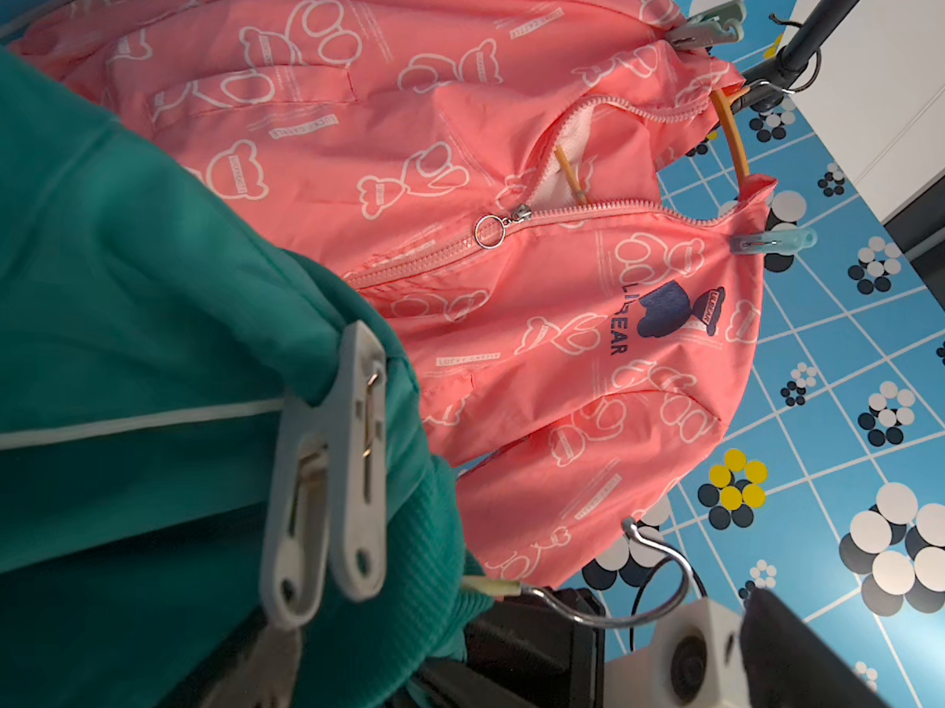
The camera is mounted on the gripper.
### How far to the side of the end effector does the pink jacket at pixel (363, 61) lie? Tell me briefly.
Estimate: 8.9 centimetres to the left.

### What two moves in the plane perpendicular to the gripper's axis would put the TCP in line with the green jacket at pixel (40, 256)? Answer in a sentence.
You'd move 7.7 centimetres to the left and 5.8 centimetres up.

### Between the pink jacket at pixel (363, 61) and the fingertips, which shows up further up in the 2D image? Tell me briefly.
In the 2D image, the pink jacket at pixel (363, 61) appears further up.

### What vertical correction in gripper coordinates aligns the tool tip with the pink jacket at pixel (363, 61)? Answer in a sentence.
The up/down move of the end effector in its own frame that lines it up with the pink jacket at pixel (363, 61) is 7.6 centimetres up.

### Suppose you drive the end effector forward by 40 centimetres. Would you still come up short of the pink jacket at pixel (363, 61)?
no

